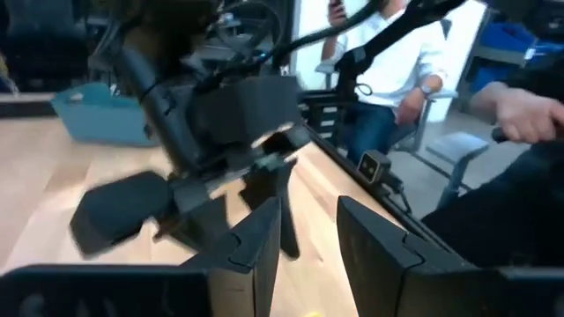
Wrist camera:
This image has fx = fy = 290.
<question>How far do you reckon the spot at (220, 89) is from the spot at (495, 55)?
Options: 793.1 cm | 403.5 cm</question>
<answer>403.5 cm</answer>
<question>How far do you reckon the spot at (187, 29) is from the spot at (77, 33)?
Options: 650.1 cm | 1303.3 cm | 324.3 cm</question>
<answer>324.3 cm</answer>
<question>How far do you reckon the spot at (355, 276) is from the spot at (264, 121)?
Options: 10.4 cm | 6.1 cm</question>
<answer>10.4 cm</answer>
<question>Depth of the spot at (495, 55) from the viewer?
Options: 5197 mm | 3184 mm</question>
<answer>3184 mm</answer>
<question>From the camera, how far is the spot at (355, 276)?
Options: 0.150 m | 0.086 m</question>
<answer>0.086 m</answer>
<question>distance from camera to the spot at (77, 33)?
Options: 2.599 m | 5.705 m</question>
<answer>2.599 m</answer>
